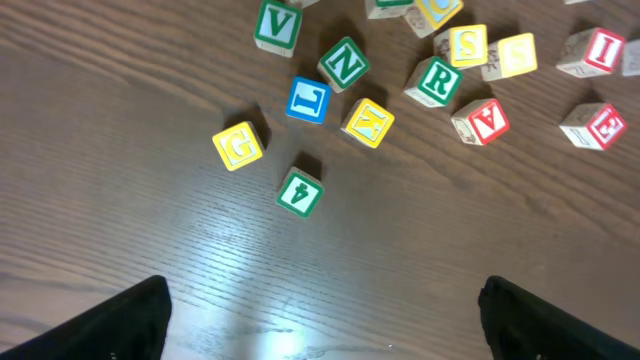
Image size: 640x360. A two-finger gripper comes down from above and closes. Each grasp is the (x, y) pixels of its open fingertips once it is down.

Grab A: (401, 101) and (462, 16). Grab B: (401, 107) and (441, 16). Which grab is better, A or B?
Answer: A

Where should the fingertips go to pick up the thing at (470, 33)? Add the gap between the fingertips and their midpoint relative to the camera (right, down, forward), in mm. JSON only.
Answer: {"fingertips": [[412, 55], [460, 87]], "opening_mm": 52, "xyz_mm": [99, -94, 280]}

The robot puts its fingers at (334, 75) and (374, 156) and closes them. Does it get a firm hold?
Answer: No

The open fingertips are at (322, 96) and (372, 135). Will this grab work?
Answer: No

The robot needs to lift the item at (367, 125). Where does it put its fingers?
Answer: [[337, 105], [387, 139]]

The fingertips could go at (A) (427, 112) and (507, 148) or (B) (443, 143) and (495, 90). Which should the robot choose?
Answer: B

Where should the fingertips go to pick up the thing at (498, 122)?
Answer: [[435, 142], [506, 91]]

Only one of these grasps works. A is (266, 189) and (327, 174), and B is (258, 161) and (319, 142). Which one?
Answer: A

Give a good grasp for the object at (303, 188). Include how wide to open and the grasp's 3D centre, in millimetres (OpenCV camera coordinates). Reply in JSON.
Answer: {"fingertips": [[273, 172], [323, 205]], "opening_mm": 53, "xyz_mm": [-20, 8, 286]}

